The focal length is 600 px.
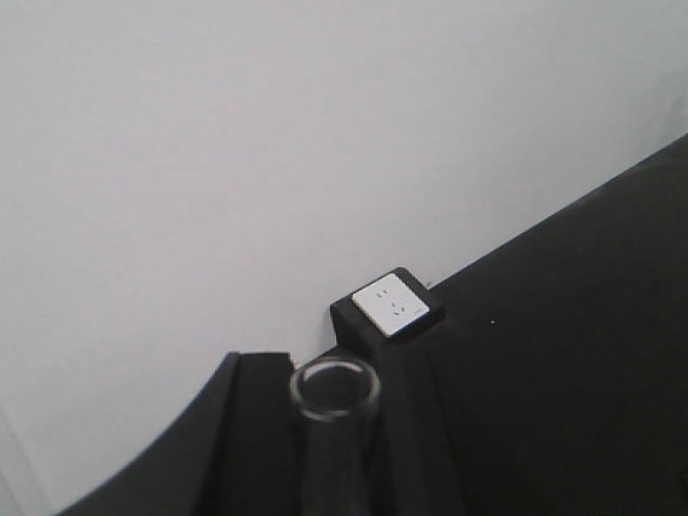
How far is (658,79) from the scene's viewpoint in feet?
4.396

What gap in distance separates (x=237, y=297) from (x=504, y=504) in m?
0.722

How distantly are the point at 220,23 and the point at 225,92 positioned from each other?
79 millimetres

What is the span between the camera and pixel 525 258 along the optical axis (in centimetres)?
104.0

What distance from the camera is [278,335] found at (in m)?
0.840

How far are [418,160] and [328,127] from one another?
7.29 inches

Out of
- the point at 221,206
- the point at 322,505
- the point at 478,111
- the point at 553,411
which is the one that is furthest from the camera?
the point at 478,111

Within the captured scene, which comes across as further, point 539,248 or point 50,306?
point 539,248

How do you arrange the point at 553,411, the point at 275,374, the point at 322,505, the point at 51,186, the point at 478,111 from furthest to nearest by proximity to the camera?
the point at 478,111 → the point at 553,411 → the point at 51,186 → the point at 275,374 → the point at 322,505

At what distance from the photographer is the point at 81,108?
2.042ft

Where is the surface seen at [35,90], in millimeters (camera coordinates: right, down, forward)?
(-309, -169, 593)

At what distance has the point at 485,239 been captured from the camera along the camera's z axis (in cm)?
108.0

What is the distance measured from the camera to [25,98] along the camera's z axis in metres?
0.589

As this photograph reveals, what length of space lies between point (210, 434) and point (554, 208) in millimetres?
1192

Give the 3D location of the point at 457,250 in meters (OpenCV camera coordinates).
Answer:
(0.197, -0.012, 1.040)

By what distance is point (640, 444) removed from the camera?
2.009 feet

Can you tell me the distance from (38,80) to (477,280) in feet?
2.291

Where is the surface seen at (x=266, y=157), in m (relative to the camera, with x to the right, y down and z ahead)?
(-0.101, -0.130, 0.770)

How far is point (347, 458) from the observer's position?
100 mm

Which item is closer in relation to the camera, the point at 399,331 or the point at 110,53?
the point at 110,53

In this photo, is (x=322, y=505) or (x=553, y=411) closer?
(x=322, y=505)

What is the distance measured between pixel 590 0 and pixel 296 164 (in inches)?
28.04

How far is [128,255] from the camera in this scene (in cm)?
68.4
